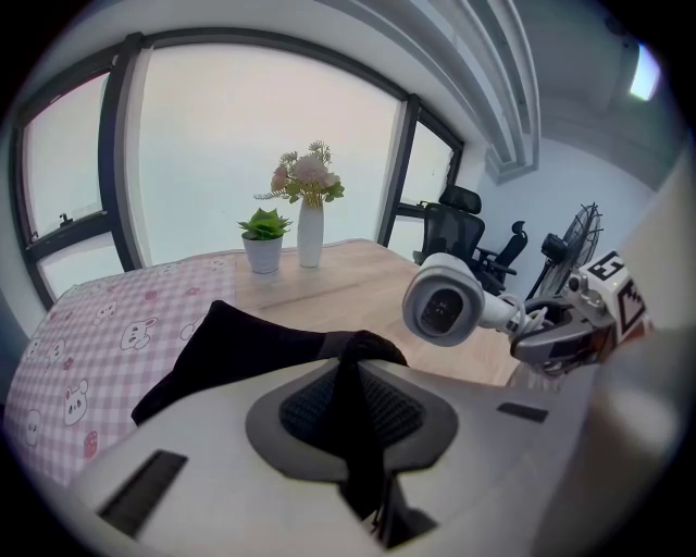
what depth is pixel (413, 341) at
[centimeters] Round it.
30 cm
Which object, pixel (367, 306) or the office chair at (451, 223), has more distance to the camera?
The office chair at (451, 223)
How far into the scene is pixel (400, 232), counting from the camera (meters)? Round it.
1.49 m
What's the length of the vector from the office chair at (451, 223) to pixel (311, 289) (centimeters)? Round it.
126 cm
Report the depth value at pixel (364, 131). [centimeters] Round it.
88 cm
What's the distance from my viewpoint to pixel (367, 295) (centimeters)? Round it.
41 cm
